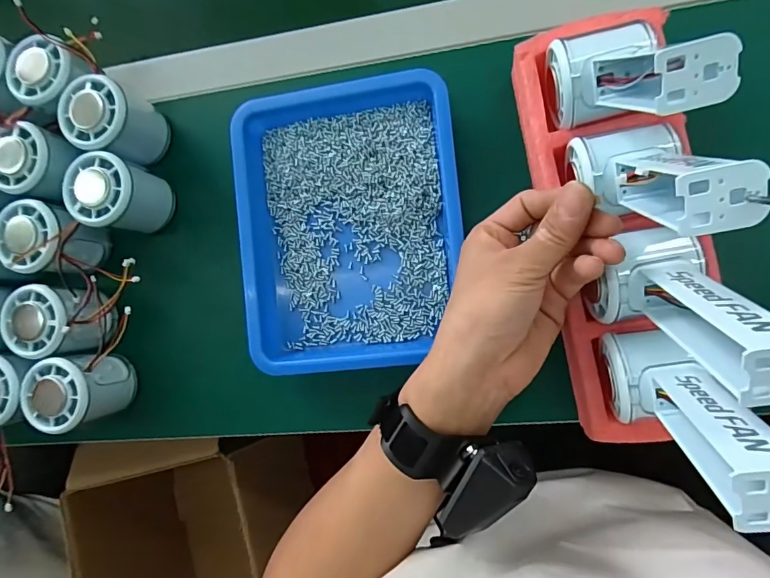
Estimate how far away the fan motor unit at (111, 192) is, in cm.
36.2
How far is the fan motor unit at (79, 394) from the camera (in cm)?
36.3
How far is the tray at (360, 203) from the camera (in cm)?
34.7
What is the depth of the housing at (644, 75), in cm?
24.0
